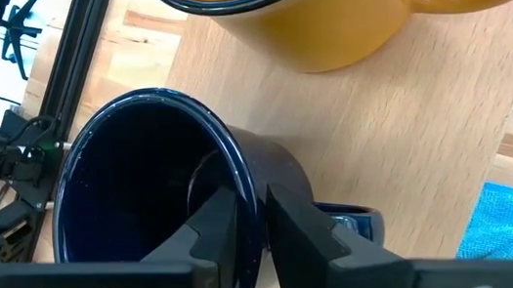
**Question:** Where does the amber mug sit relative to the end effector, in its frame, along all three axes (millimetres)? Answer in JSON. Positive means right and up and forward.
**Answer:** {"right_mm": 22, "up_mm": 58, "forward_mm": 24}

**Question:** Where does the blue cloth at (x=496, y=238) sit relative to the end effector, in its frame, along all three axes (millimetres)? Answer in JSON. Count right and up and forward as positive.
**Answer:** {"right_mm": 186, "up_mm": -89, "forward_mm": 92}

